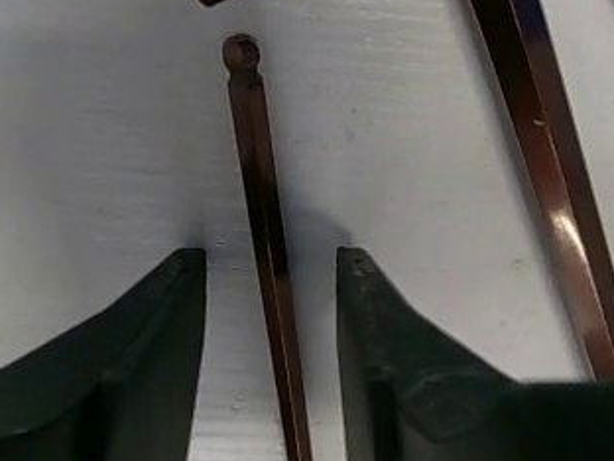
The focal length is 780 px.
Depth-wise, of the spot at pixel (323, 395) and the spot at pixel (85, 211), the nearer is the spot at pixel (85, 211).
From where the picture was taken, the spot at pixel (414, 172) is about 142 millimetres away.
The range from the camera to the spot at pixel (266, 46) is 124 millimetres.
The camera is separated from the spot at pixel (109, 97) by 127 millimetres.
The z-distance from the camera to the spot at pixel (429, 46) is 127 millimetres.
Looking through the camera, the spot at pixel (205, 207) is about 142 millimetres away.
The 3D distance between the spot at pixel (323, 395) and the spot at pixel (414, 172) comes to 61 millimetres.
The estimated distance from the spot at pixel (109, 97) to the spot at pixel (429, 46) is 54 millimetres.
